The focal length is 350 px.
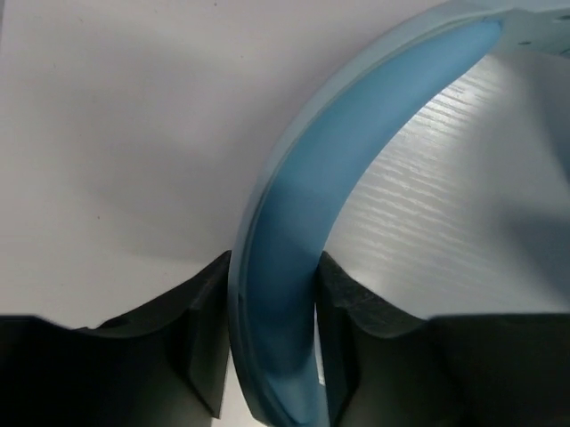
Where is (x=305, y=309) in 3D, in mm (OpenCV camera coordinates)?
(7, 33, 127)

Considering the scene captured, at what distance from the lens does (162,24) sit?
0.404 ft

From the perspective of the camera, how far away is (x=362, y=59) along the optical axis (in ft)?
0.329

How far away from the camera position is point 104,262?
0.152 metres

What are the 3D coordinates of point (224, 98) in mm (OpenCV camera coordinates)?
(-23, -45, 130)

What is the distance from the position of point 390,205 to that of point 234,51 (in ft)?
0.273

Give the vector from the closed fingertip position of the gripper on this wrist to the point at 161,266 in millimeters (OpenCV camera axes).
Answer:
(-49, 5, 2)

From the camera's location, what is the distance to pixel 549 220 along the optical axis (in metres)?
0.139

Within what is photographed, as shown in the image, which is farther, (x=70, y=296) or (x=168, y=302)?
(x=70, y=296)

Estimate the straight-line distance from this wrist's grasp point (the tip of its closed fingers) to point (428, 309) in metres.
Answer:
0.072

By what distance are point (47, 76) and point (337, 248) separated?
5.14 inches

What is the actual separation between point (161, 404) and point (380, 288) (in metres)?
0.107

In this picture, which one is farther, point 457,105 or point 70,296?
point 70,296

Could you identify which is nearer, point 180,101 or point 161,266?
point 180,101

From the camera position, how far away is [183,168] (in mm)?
138

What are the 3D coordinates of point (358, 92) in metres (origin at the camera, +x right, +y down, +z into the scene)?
(0.021, -0.037, 0.101)

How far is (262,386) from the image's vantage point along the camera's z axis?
0.372 feet

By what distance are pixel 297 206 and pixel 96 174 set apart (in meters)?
0.086

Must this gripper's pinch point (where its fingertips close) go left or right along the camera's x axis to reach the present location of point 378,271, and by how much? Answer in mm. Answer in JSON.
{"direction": "right", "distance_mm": 45}

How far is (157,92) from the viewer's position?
130mm

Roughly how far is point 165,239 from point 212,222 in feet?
0.073

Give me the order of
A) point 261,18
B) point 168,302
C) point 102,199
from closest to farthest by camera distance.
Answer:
1. point 168,302
2. point 261,18
3. point 102,199

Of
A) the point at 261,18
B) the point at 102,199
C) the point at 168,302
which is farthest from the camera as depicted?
the point at 102,199

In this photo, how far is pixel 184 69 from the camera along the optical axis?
0.127 metres

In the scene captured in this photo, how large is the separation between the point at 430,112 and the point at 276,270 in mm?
81

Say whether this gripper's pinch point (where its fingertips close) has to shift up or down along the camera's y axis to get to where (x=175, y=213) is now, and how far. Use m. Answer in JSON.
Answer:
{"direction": "up", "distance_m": 0.018}

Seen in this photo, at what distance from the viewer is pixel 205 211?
14.3 centimetres
